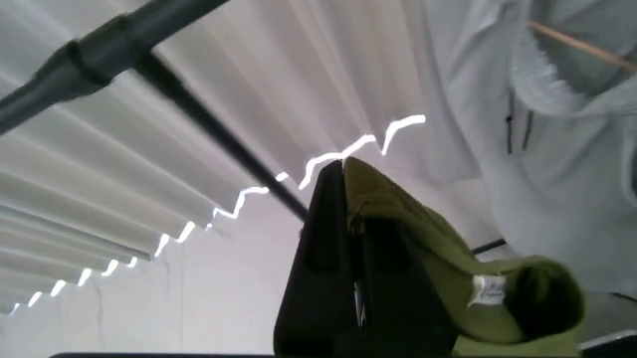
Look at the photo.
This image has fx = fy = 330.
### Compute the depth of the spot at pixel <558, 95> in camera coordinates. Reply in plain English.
About 0.325 metres from the camera.

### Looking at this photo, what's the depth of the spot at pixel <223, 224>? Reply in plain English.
About 1.574 metres.

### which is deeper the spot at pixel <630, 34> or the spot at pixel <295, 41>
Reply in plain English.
the spot at pixel <295, 41>

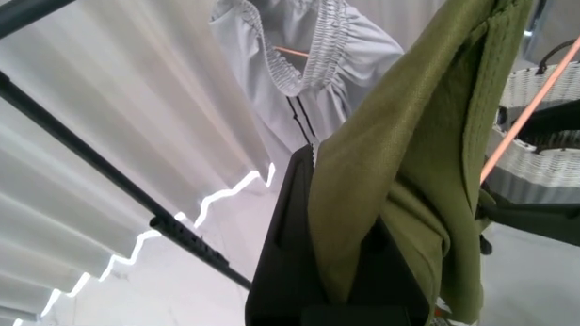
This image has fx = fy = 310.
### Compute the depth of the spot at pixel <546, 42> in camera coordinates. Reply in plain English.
About 1.396 metres from the camera.

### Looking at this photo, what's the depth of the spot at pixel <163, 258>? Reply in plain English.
About 1.462 metres.

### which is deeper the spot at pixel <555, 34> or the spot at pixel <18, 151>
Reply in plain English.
the spot at pixel <555, 34>

